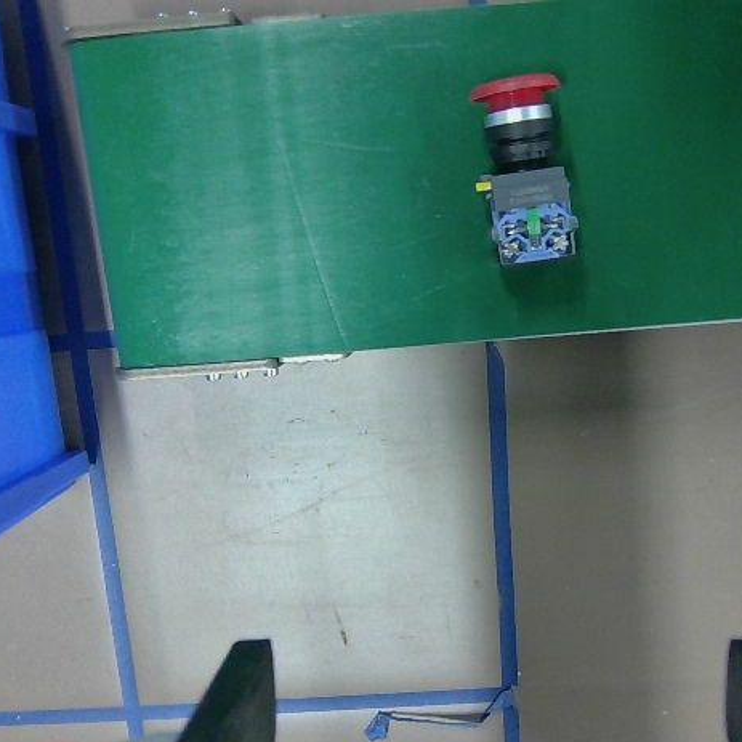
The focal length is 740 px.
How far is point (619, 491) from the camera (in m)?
0.444
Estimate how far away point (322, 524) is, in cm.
44.8
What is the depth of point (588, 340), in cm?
42.7
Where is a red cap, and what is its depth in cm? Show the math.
Position in the image: (526, 88)
Edge pixels: (472, 99), (560, 84)
Span in the image = √((560 - 472)² + (99 - 84)²) = 89 px
True span ≈ 4.0 cm
Depth = focal length · true span / span in the image = 740 · 4.0 / 89 = 33.3 cm
